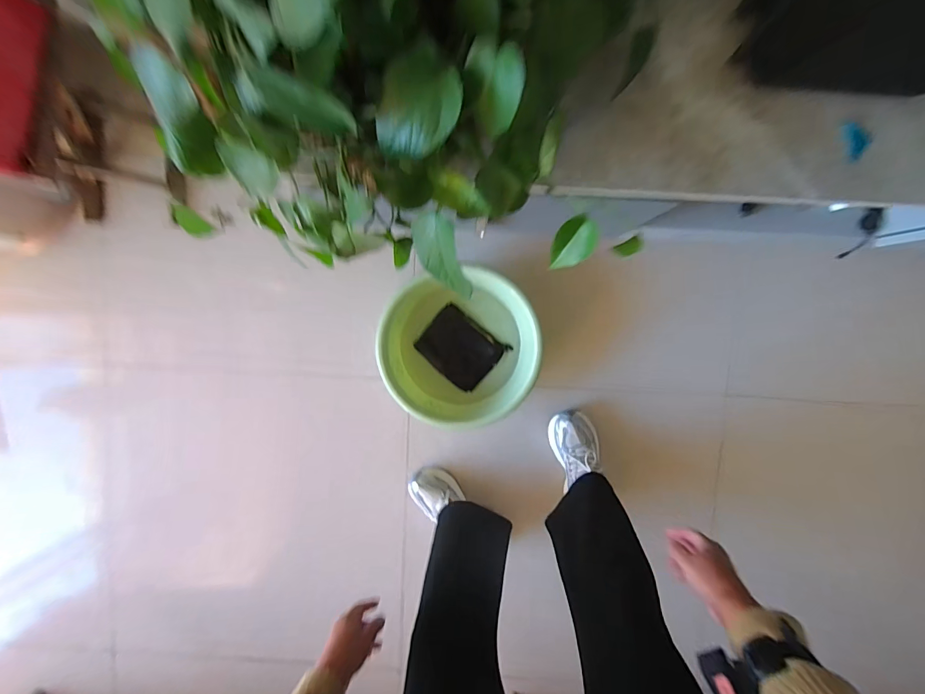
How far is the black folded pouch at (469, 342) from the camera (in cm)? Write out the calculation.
Edge pixels: (429, 323), (490, 372)
True size ≈ 19.4 cm
Apparent size = √((490 − 429)² + (372 − 323)²) = 78 px
Focal length ≈ 410 px
Distance from the camera = focal length × true size ÷ apparent size = 410 × 19.4 ÷ 78 = 102.0 cm
